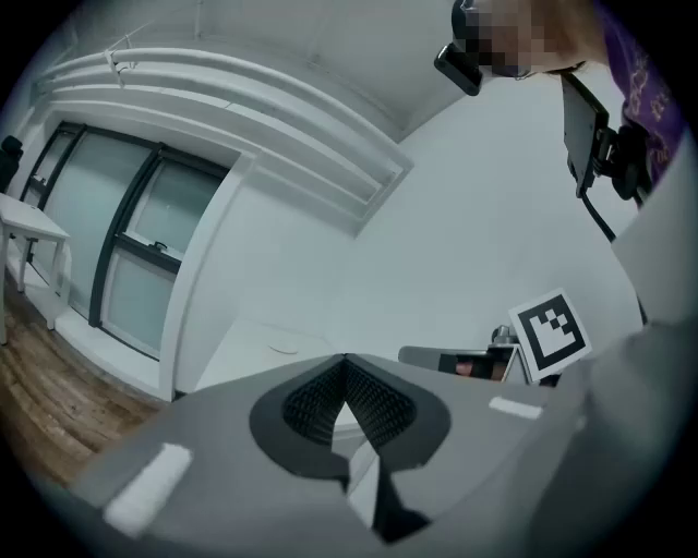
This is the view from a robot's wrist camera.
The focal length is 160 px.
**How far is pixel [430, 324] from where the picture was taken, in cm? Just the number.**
57.6

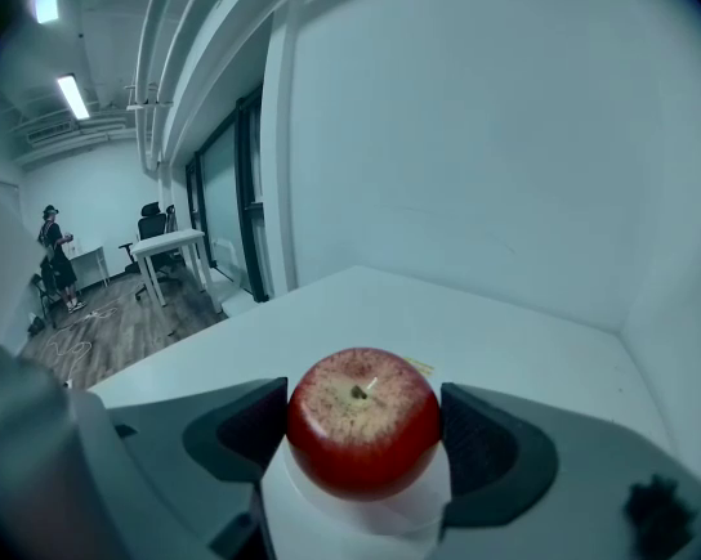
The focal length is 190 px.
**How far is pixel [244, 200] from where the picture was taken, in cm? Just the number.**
138.7

